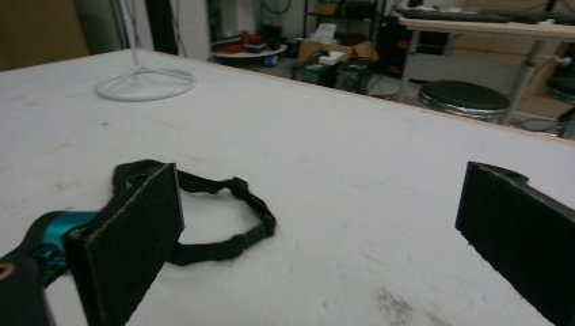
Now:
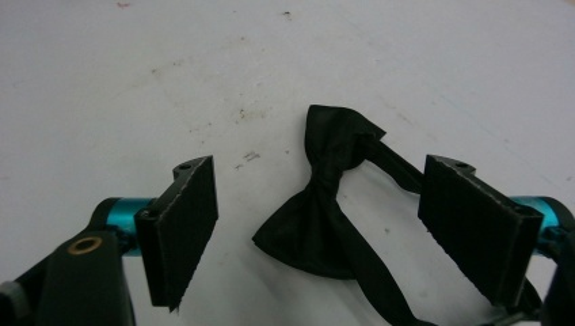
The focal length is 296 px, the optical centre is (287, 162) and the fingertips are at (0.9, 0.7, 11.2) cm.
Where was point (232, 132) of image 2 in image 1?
[48, 200]
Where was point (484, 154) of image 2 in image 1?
[251, 163]
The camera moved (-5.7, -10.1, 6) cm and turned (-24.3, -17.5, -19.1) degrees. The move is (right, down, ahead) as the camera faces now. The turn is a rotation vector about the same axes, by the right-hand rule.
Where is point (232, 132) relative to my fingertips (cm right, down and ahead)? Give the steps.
Same point in image 1: (48, 200)
Lens distortion: small
With the camera's turn undone = (48, 200) rotated by (24.3, 17.5, 19.1) degrees = (178, 17)
Shift in y = 17 - 132 = -115 px
Pixels from centre = 17 - 162 = -145 px
Depth = (focal length * move down - pixels from centre * move ahead) / shift = (296 * (-10.1) - (-145) * 6) / (-115) = (-2989.6 - (-870)) / (-115) = -2119.6 / (-115) = 18.4 cm
Right of the camera = (x - centre x) * depth / focal length = (232 - 287) * 18.4 / 296 = -3.4 cm
Down from the camera = (y - centre y) * depth / focal length = (132 - 162) * 18.4 / 296 = -1.9 cm
From the fingertips = (right, down, depth) - fingertips = (-3.4, -1.9, 18.4) - (0.9, 0.7, 11.2) = (-4.3, -2.6, 7.2) cm
Would the fingertips close on that exact spot? no
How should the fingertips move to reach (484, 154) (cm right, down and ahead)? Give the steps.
Same point in image 1: (251, 163)
Lens distortion: small
With the camera's turn undone = (251, 163) rotated by (24.3, 17.5, 19.1) degrees = (368, 33)
Shift in y = 33 - 154 = -121 px
Pixels from centre = 33 - 162 = -129 px
Depth = (focal length * move down - pixels from centre * move ahead) / shift = (296 * (-10.1) - (-129) * 6) / (-121) = (-2989.6 - (-774)) / (-121) = -2215.6 / (-121) = 18.3 cm
Right of the camera: about 12.4 cm
Down from the camera: about -0.5 cm
From the fingertips = (right, down, depth) - fingertips = (12.4, -0.5, 18.3) - (0.9, 0.7, 11.2) = (11.5, -1.2, 7.1) cm
Would the fingertips close on that exact spot? no
